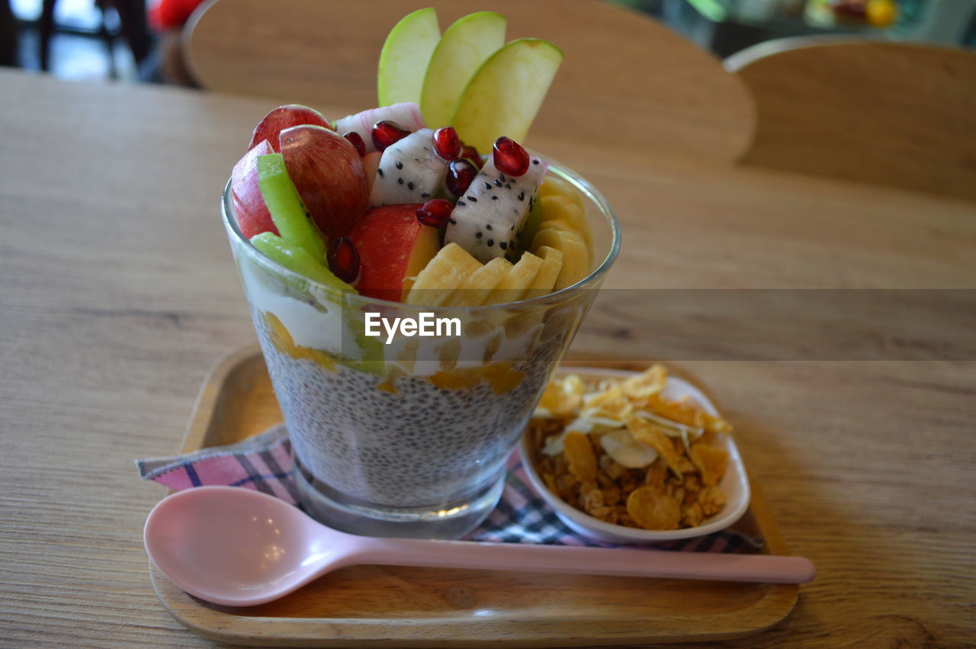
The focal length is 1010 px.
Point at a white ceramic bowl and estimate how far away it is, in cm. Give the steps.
Location: (651, 536)
Edges: (537, 491), (746, 475)
Size in pixels = sqrt((746 - 537)^2 + (491 - 475)^2) = 210 px
Real size ≈ 5.8 cm
Distance from the camera = focal length * real size / size in pixels = 1010 * 5.8 / 210 = 27.9 cm
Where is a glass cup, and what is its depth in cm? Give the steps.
Location: (410, 387)
Edges: (287, 425), (615, 258)
Size in pixels = sqrt((615 - 287)^2 + (425 - 258)^2) = 368 px
Real size ≈ 9.0 cm
Distance from the camera = focal length * real size / size in pixels = 1010 * 9.0 / 368 = 24.7 cm
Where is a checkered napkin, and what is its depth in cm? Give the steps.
Location: (502, 522)
Edges: (136, 464), (760, 547)
Size in pixels = sqrt((760 - 136)^2 + (547 - 464)^2) = 629 px
Real size ≈ 18.0 cm
Distance from the camera = focal length * real size / size in pixels = 1010 * 18.0 / 629 = 28.9 cm
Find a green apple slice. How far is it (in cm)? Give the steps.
Location: (459, 62)
Edges: (424, 119), (491, 11)
Size in pixels = sqrt((491 - 424)^2 + (119 - 11)^2) = 127 px
Real size ≈ 3.5 cm
Distance from the camera = focal length * real size / size in pixels = 1010 * 3.5 / 127 = 27.8 cm
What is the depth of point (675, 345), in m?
0.36
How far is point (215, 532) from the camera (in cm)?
26.2
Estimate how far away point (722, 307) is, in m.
0.39
